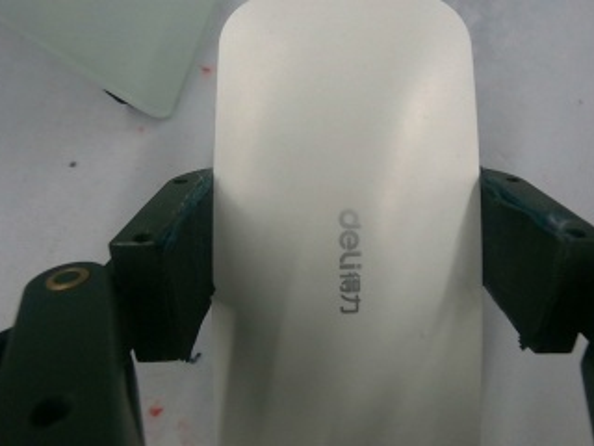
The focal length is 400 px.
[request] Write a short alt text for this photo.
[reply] A white, rounded deli-branded item between dark gripper fingers.
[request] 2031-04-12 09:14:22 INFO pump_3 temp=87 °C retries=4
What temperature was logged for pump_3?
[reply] 87 °C
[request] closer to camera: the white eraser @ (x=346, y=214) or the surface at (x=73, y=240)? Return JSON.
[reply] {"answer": "white eraser @ (x=346, y=214)"}
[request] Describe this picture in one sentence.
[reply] A smooth white object with rounded corners and a grey deli logo sits between two dark gripper jaws above a pale surface with small coloured specks.
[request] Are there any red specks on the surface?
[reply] Yes, a few.
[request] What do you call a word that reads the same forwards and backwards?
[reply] It is called a palindrome.
